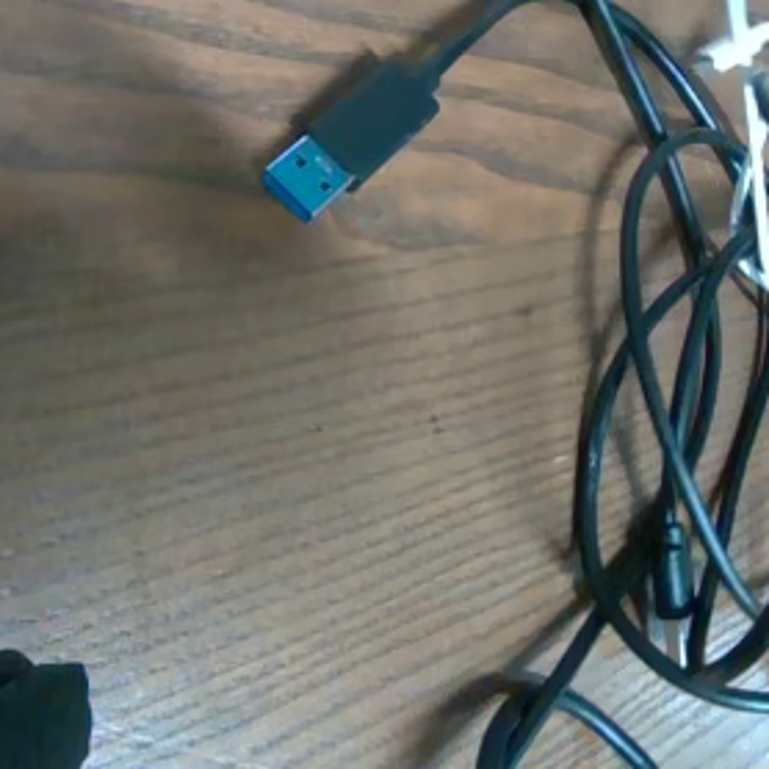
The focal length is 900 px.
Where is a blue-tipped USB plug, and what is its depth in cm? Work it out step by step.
Pixel: (352, 139)
Opposite edges: (327, 109), (381, 168)
Size in pixels = sqrt((381 - 327)**2 + (168 - 109)**2) = 80 px
Physical size ~ 1.5 cm
Distance = focal length * physical size / size in pixels = 900 * 1.5 / 80 = 16.9 cm
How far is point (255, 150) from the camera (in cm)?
16.6
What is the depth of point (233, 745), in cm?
15.0
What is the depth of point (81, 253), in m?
0.142
